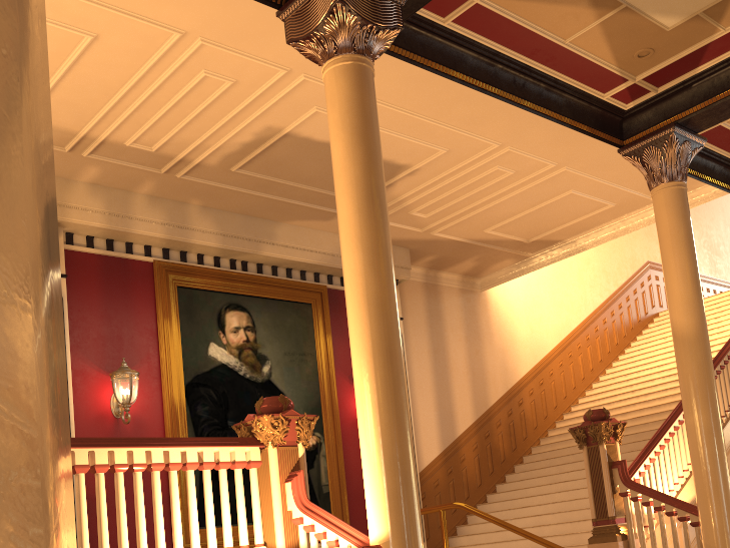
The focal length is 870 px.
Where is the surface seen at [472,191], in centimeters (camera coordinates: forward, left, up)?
(1113, -132, 100)

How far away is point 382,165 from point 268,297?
217 inches

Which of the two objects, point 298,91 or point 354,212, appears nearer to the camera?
point 354,212

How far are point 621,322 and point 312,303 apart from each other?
7.91m

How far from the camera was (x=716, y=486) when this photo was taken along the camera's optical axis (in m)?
8.06

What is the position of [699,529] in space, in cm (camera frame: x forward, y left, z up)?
(824, -338, -251)

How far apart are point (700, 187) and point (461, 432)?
4.89 metres

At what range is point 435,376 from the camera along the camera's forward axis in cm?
1337

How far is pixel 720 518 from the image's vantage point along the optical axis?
797cm

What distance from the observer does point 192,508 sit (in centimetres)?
593

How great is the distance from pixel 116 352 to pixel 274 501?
4.23m

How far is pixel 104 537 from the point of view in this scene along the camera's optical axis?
5.47 m

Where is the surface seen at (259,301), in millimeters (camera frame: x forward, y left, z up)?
(11338, 1335, -355)

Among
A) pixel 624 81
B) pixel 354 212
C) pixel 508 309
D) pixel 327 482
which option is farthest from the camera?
pixel 508 309

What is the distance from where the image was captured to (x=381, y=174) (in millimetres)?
6140

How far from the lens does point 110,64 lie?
787cm

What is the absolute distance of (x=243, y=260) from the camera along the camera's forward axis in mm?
11396

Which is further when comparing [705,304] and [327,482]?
[705,304]

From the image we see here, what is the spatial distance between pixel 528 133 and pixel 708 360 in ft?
10.4

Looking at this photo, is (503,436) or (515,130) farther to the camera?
(503,436)

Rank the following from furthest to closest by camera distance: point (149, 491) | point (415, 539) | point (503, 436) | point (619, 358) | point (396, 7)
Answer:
point (619, 358), point (503, 436), point (149, 491), point (396, 7), point (415, 539)

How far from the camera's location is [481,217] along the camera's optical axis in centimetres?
1202

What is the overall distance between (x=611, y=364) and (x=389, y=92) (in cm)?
970
